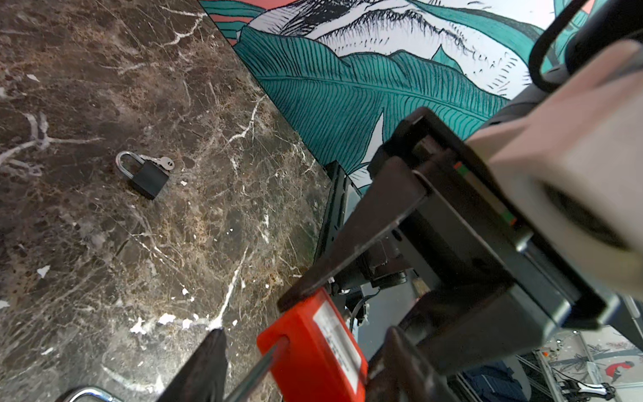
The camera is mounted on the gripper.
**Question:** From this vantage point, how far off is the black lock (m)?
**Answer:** 0.28

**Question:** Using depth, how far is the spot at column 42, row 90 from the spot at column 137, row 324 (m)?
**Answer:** 0.21

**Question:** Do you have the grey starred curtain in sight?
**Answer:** No.

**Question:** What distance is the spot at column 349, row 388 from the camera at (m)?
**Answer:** 0.10

